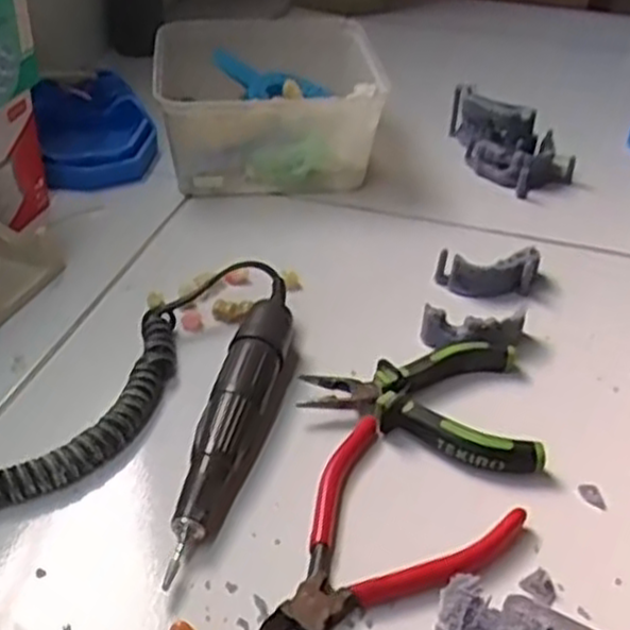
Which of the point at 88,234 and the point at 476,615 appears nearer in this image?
the point at 476,615

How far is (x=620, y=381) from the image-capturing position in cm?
44.1

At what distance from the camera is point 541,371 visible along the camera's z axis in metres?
0.443

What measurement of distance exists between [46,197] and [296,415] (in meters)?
0.257

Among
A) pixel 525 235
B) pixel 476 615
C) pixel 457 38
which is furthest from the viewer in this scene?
pixel 457 38

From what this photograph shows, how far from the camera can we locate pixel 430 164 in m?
0.631

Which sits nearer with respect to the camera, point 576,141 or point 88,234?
point 88,234

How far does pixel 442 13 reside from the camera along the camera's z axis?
2.858 ft

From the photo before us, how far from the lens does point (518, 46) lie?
855mm

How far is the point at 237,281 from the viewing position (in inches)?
19.68

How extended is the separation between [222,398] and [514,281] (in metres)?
0.205

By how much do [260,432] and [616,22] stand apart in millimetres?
602

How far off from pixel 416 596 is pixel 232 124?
34.8 cm

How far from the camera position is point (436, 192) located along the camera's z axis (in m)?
0.592

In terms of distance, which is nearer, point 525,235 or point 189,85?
point 525,235

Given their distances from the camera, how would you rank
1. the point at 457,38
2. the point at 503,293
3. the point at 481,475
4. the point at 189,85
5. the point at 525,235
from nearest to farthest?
the point at 481,475 → the point at 503,293 → the point at 525,235 → the point at 189,85 → the point at 457,38

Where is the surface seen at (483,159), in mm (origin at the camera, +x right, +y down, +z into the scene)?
(120, -110, 606)

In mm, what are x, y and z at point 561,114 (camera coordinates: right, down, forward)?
(279, -227, 974)

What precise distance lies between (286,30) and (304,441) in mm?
357

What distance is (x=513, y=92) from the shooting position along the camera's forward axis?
94.6 cm

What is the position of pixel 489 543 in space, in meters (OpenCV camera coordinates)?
(0.072, 0.095, 0.343)

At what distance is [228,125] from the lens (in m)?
0.562

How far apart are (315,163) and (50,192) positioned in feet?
0.602
